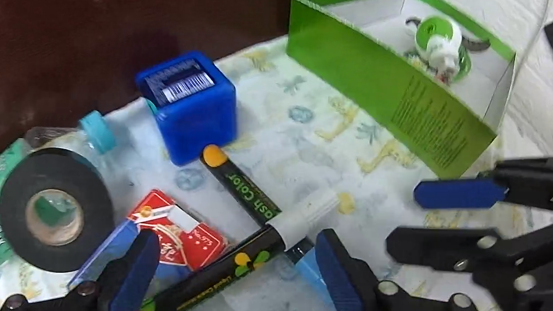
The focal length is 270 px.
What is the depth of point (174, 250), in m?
0.14
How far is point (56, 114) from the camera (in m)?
0.17
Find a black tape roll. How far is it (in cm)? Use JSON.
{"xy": [66, 172], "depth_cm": 12.6}
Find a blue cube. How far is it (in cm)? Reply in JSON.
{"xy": [190, 97], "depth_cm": 15.6}
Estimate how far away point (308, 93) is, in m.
0.23
